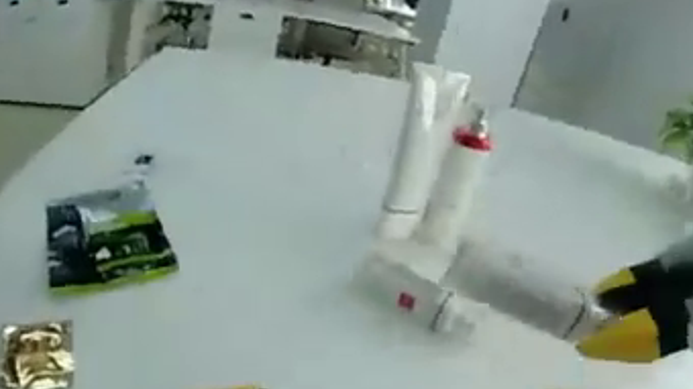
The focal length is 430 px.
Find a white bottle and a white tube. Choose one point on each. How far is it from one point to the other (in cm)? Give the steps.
White bottle: at (447, 212), depth ≈ 46.6 cm
White tube: at (439, 90), depth ≈ 40.2 cm
Difference in the image plane ≈ 11.9 cm
Depth difference = 46.6 − 40.2 = 6.4 cm
Total distance = √(difference in the image plane² + depth difference²) = √(11.9² + 6.4²) = 13.5 cm
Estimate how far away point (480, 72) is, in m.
2.837
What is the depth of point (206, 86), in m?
0.759
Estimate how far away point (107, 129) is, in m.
0.500
